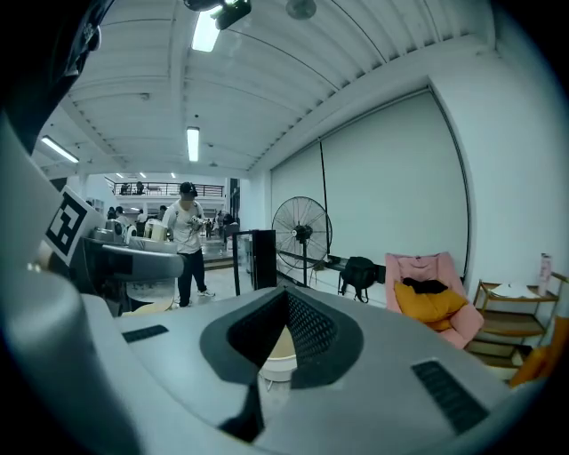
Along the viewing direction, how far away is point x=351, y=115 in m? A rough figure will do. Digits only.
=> 1.4
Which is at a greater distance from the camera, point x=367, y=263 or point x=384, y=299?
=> point x=367, y=263
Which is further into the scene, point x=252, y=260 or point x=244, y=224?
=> point x=244, y=224
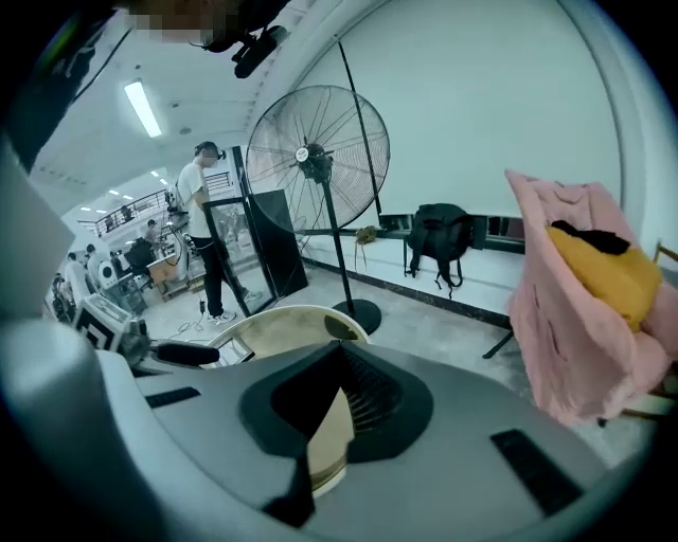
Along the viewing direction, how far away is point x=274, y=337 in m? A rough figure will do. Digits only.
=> 0.6
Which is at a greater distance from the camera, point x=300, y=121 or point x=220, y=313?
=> point x=220, y=313
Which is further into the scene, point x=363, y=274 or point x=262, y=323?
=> point x=363, y=274
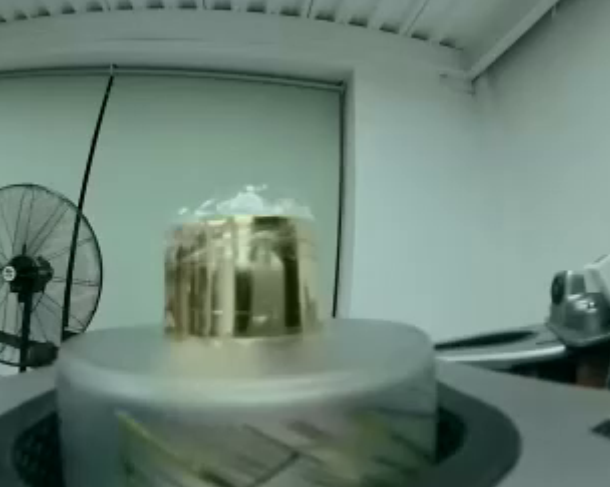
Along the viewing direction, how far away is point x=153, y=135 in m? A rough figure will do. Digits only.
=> 1.8
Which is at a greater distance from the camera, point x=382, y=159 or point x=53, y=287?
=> point x=382, y=159
